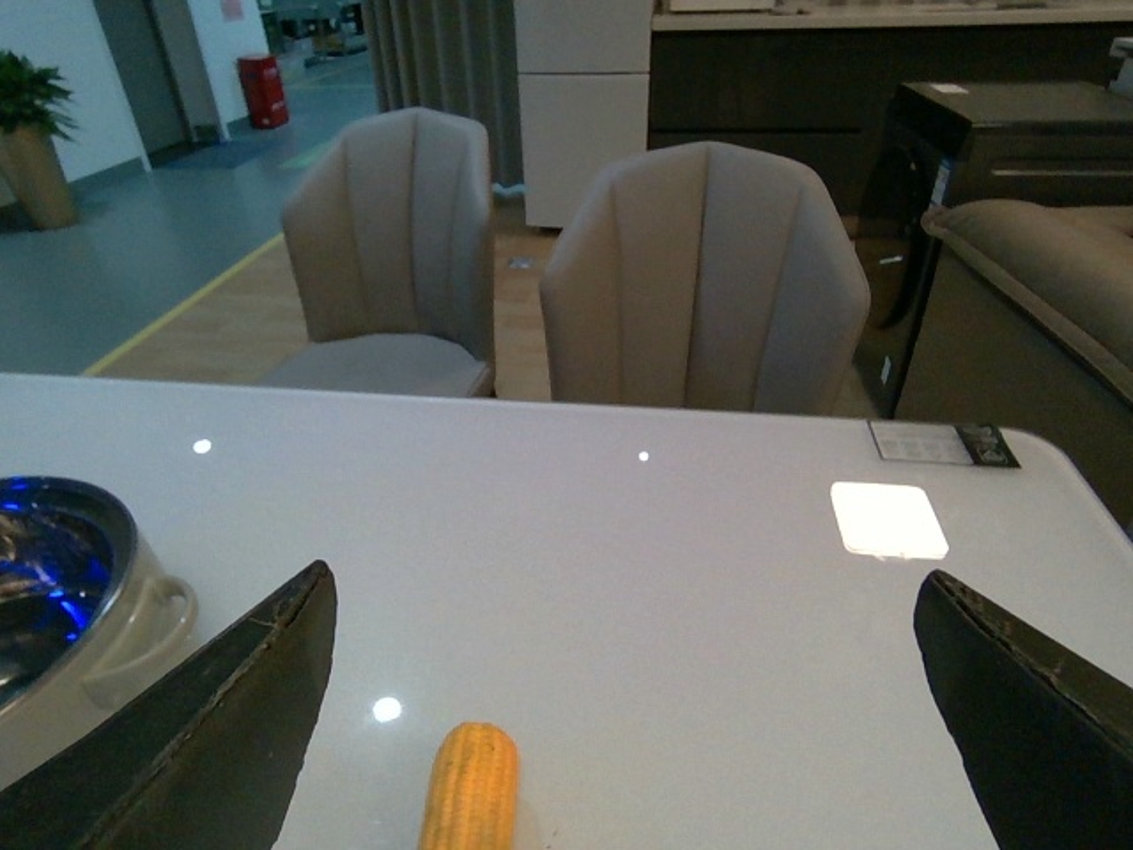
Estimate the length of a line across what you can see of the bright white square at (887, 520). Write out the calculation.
Actual size ≈ 9.1 cm
Edges: (838, 518), (937, 522)
Apparent size = √((937 − 838)² + (522 − 518)²) = 99 px
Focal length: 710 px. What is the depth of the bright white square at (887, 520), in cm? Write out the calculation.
Depth = focal length × actual size / apparent size = 710 × 9.1 / 99 = 65.3 cm
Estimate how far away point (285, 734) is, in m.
0.085
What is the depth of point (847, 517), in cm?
65.5
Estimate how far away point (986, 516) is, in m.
0.656
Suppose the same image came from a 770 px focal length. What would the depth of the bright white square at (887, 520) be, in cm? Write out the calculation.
Depth = focal length × actual size / apparent size = 770 × 9.1 / 99 = 70.8 cm
